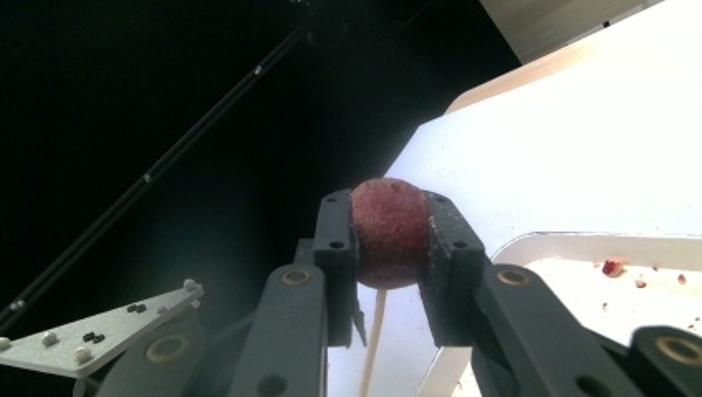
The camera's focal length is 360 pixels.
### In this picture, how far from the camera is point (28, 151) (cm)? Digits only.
99.9

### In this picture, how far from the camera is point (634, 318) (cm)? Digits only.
16.5

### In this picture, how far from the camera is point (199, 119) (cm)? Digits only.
118.0

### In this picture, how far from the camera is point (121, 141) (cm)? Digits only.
108.9

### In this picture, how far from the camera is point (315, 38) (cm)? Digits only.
135.3

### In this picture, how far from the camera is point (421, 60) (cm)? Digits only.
144.7

